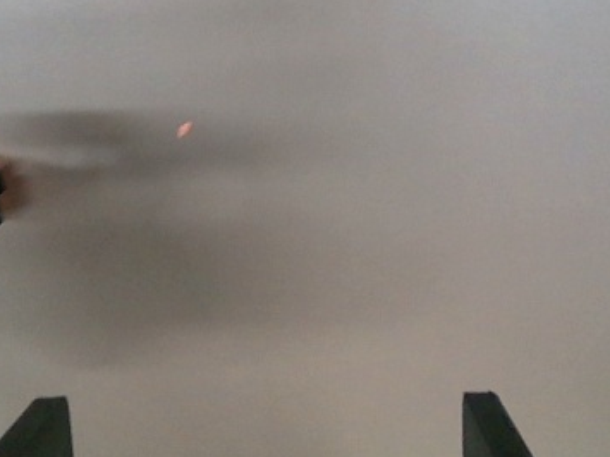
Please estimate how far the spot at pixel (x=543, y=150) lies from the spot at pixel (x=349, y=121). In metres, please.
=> 0.162
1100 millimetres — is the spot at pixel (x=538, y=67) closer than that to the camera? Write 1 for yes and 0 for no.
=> 1
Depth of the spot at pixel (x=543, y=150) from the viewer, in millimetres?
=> 541
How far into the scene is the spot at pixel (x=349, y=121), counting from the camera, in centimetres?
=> 55.5
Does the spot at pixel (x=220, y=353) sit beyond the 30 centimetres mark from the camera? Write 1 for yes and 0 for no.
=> 1
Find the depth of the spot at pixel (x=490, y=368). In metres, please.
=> 0.627
